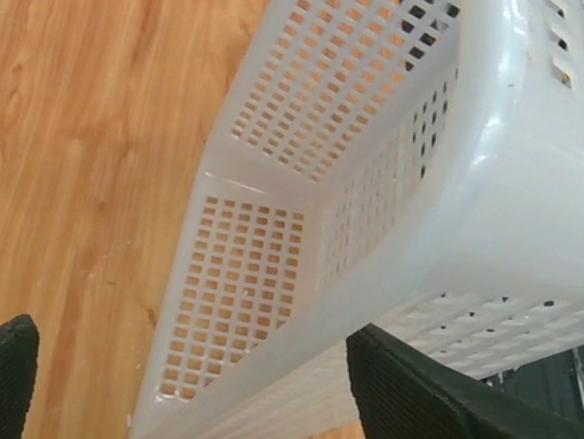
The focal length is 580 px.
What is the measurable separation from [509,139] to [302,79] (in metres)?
0.233

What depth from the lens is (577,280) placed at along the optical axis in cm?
15.6

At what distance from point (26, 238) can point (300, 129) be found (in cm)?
23.7

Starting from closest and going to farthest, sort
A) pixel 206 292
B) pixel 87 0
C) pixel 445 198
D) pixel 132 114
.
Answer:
pixel 445 198 < pixel 206 292 < pixel 132 114 < pixel 87 0

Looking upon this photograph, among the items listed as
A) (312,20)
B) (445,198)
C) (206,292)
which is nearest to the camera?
(445,198)

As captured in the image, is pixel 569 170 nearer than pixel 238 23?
Yes

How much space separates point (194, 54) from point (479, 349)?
0.434 meters

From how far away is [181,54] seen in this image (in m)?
0.556

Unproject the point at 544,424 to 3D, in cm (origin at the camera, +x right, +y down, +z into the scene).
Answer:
(3.6, 3.0, 8.9)

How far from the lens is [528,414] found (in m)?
0.091

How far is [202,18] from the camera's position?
586 millimetres

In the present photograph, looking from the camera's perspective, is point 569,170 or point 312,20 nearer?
point 569,170

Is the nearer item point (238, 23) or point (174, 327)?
point (174, 327)

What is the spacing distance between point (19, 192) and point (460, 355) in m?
0.382

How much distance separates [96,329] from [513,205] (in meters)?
0.344

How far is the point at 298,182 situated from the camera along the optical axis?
0.394 m

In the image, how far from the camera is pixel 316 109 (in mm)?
352

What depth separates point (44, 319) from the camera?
1.318 feet

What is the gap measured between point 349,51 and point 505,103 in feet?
0.699

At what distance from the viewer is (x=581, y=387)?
431 mm

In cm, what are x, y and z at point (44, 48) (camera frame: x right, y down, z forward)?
(-24.1, -16.7, 54.1)

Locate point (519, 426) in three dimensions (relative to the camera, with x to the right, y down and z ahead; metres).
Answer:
(0.032, 0.029, 0.086)

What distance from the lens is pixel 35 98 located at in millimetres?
508
